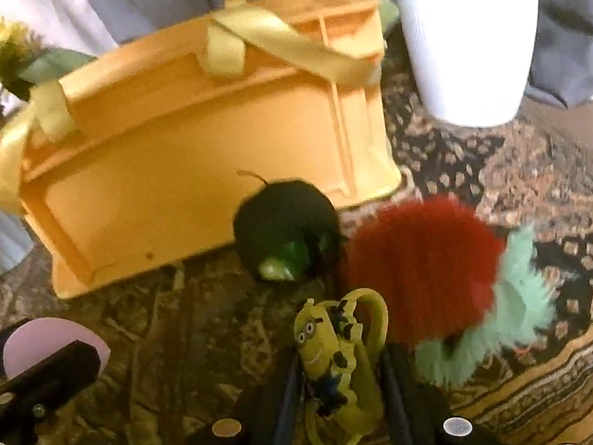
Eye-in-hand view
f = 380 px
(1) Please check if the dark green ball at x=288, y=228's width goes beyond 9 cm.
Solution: no
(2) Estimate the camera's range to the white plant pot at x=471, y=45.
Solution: 28.1 cm
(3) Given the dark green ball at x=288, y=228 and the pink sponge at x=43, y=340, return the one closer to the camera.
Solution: the pink sponge
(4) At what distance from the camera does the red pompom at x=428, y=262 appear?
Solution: 15.9 cm
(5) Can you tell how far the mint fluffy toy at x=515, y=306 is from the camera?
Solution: 15.3 cm
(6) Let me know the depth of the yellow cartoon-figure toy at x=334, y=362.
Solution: 10.8 cm
